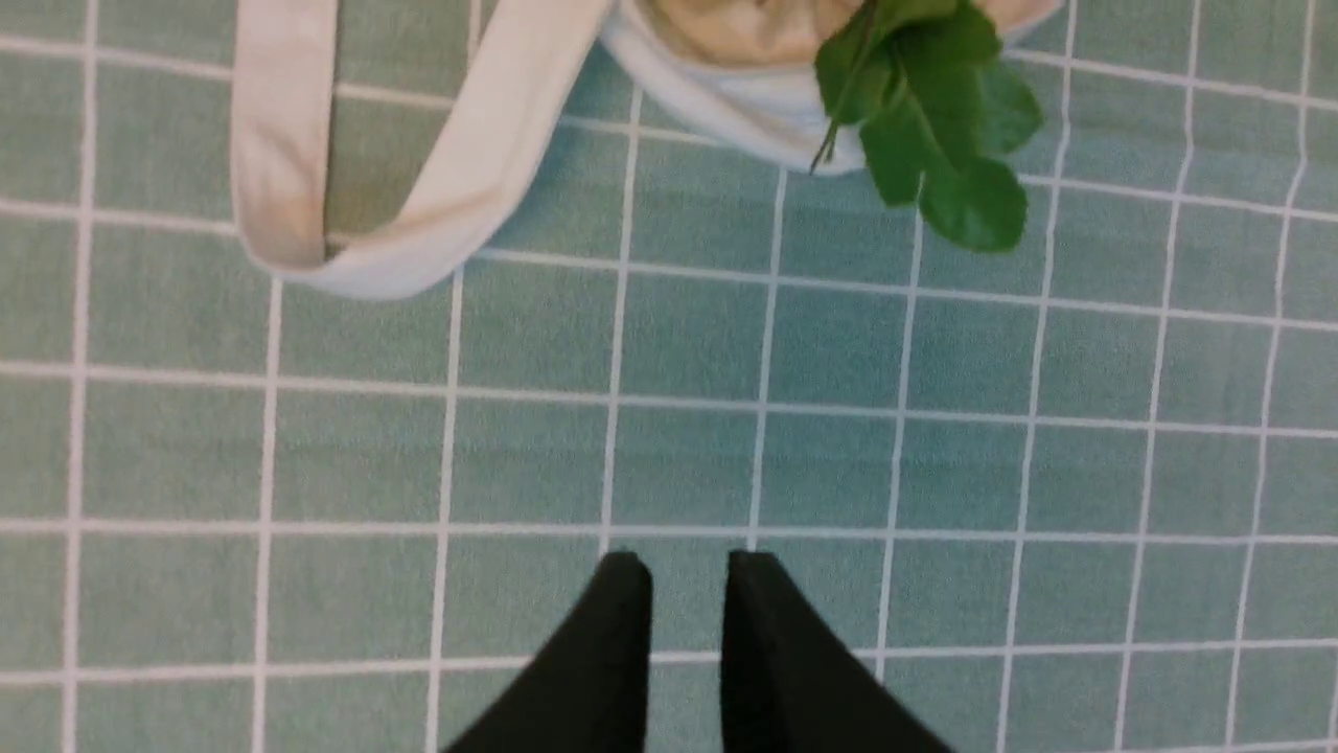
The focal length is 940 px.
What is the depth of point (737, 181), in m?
0.285
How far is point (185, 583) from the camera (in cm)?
25.4
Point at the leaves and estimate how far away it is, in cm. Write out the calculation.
Position in the image: (931, 126)
Edge pixels: (829, 127), (1039, 127)
Size in the image = 1039 - 829 = 210 px
Actual size ≈ 4.9 cm
Distance from the camera = focal length × actual size / size in the image = 940 × 4.9 / 210 = 21.9 cm
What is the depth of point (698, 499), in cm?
29.0
